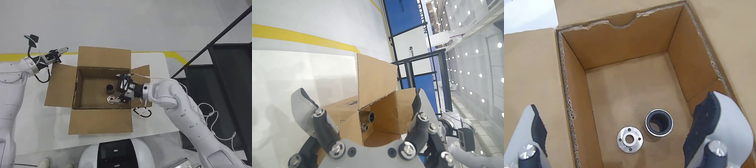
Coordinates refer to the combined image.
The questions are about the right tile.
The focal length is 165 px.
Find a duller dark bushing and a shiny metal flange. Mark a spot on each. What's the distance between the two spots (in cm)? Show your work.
Duller dark bushing: at (659, 122), depth ≈ 33.6 cm
Shiny metal flange: at (630, 139), depth ≈ 36.6 cm
Offset in the image plane ≈ 7.2 cm
Depth offset = 36.6 - 33.6 = 3.0 cm
Straight-line distance = √(offset in the image plane² + depth offset²) = √(7.2² + 3.0²) = 7.8 cm
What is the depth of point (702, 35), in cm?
26.1
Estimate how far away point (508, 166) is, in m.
0.078
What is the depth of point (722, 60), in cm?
23.5
